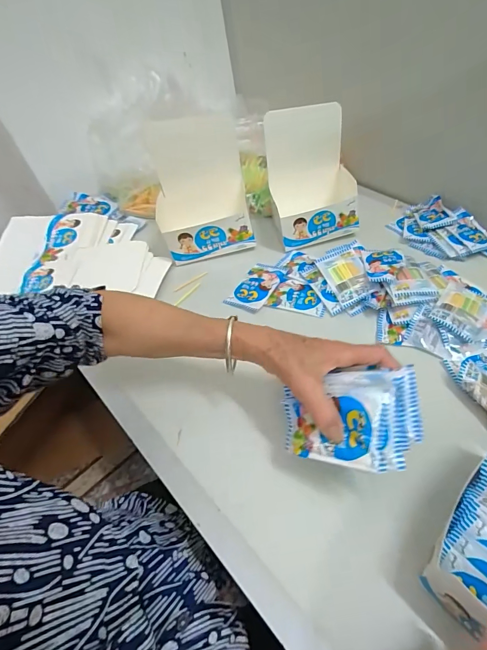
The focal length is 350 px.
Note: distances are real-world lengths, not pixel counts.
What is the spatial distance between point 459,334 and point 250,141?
0.564 meters

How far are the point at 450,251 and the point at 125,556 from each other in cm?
58.9

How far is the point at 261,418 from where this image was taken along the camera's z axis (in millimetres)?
415

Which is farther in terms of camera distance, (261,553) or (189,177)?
(189,177)

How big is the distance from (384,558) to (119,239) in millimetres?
649

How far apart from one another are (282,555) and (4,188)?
3.104 feet

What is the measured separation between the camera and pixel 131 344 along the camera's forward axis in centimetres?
38.1

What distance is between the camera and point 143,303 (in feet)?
1.242

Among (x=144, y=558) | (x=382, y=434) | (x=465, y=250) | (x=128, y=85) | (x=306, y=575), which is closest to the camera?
(x=382, y=434)

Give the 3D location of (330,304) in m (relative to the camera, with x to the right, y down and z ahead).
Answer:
(0.136, -0.033, 0.504)

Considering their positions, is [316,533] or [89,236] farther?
[89,236]

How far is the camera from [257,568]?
0.337 metres

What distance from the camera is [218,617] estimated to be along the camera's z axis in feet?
1.215

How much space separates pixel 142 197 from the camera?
75.3cm

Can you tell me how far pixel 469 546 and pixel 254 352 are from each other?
237 mm

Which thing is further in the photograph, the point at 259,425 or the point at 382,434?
the point at 259,425

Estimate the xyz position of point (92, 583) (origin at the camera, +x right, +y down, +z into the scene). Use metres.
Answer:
(-0.101, 0.182, 0.283)

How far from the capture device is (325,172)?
2.100 ft

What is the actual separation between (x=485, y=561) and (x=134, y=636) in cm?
27.0

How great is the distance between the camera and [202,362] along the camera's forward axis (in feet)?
1.596

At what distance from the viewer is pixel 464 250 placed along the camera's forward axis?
1.712 feet

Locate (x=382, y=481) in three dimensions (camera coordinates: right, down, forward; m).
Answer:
(0.143, 0.156, 0.341)

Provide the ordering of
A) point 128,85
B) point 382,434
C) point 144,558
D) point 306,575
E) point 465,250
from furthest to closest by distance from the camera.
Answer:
point 128,85
point 465,250
point 144,558
point 306,575
point 382,434
